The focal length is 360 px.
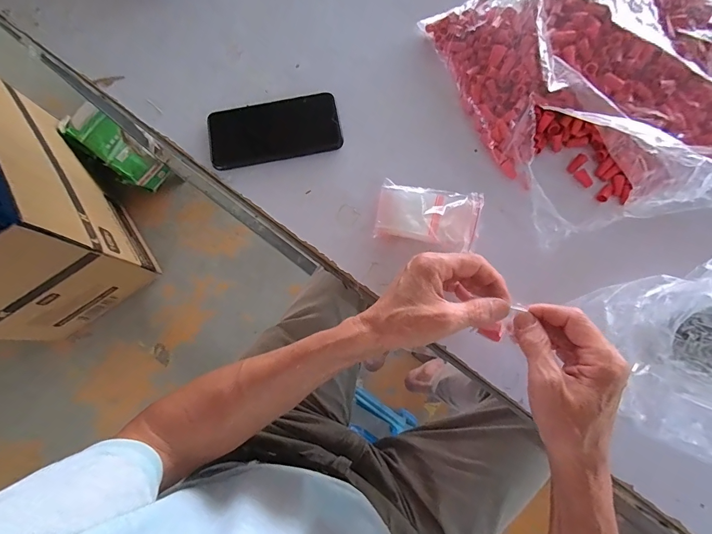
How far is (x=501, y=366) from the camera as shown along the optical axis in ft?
1.248

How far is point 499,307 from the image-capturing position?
314 mm

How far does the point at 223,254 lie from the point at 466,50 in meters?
0.985

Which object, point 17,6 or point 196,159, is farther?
point 17,6

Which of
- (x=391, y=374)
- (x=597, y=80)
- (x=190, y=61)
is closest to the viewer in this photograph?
(x=597, y=80)

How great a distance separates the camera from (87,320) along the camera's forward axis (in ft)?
3.770

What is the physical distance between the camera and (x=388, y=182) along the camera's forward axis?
1.386 ft

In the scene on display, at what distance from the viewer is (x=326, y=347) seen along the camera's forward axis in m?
0.317

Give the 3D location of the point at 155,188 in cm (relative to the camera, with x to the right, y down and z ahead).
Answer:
(-71.1, -27.8, 128.9)

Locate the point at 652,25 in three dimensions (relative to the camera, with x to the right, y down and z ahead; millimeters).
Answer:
(328, -267, 402)

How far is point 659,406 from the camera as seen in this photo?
13.06 inches

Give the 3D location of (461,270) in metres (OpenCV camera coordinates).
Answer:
(0.093, 0.003, 0.318)

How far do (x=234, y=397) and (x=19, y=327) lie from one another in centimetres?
104.2

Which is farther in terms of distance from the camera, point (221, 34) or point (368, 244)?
point (221, 34)

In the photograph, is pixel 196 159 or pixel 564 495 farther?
pixel 196 159

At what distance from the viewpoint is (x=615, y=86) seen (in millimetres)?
405

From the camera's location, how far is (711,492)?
48.1cm

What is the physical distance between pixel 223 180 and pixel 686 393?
529mm

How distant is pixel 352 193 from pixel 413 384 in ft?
2.024

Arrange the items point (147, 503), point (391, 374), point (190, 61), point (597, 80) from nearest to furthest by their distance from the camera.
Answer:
point (147, 503)
point (597, 80)
point (190, 61)
point (391, 374)

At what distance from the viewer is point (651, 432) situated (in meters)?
0.328

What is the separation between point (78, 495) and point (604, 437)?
372mm

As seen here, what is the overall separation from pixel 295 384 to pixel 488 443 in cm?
31.7
